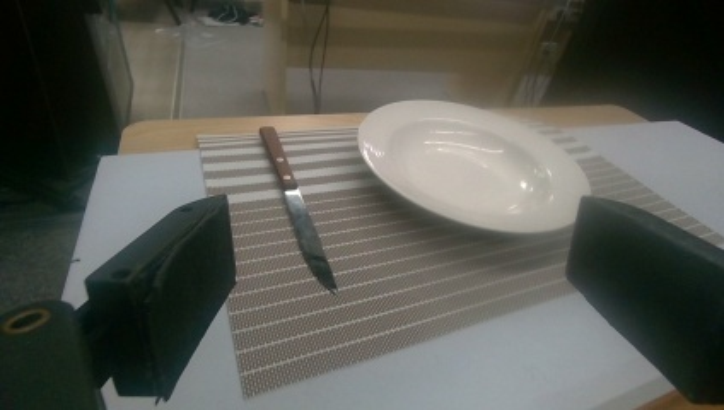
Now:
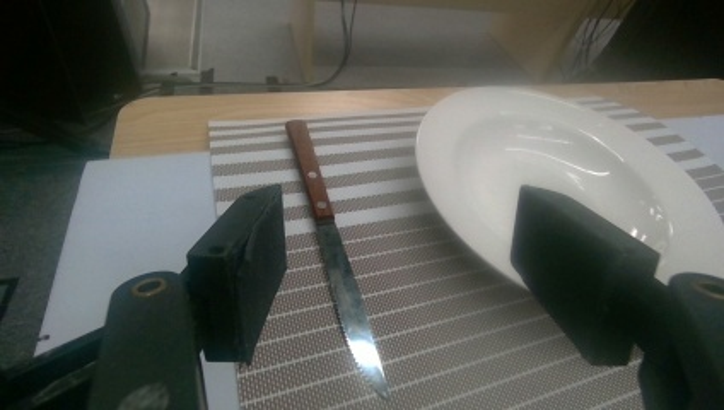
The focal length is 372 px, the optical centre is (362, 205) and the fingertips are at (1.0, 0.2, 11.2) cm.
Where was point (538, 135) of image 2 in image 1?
[452, 131]
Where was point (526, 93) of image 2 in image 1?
[445, 103]
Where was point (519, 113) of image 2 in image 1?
[439, 117]
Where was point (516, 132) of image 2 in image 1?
[436, 130]
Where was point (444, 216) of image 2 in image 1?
[384, 179]
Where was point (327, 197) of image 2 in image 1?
[292, 173]
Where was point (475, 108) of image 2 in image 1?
[405, 114]
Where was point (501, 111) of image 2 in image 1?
[425, 116]
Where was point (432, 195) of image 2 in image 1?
[373, 167]
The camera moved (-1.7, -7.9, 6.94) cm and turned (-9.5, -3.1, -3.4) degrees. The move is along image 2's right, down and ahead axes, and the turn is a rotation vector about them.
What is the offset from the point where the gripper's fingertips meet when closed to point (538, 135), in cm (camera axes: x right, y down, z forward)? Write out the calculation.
In image 1: (452, 131)
Lens distortion: small
Without the rotation = (452, 131) rotated by (9.5, 3.1, 3.4) degrees = (485, 69)
Parallax in y = 69 − 135 = -66 px
Pixels from centre = 69 − 205 = -136 px
Depth = (focal length × move down − pixels from centre × move ahead) / parallax = (372 × (-7.9) − (-136) × 6.94) / (-66) = (-2938.8 − (-943.84)) / (-66) = -1994.96 / (-66) = 30.2 cm
Right of the camera ≈ 14.5 cm
Down from the camera ≈ -5.7 cm
Offset = (right, down, depth) − fingertips = (14.5, -5.7, 30.2) − (1.0, 0.2, 11.2) = (13.5, -5.9, 19.0) cm
Between the fingers? no
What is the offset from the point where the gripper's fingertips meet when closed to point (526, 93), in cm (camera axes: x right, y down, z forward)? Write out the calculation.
In image 1: (445, 103)
Lens distortion: small
Without the rotation = (445, 103) rotated by (9.5, 3.1, 3.4) degrees = (481, 37)
Parallax in y = 37 − 93 = -56 px
Pixels from centre = 37 − 205 = -168 px
Depth = (focal length × move down − pixels from centre × move ahead) / parallax = (372 × (-7.9) − (-168) × 6.94) / (-56) = (-2938.8 − (-1165.92)) / (-56) = -1772.88 / (-56) = 31.7 cm
Right of the camera ≈ 14.1 cm
Down from the camera ≈ -9.6 cm
Offset = (right, down, depth) − fingertips = (14.1, -9.6, 31.7) − (1.0, 0.2, 11.2) = (13.1, -9.8, 20.5) cm
Between the fingers? no
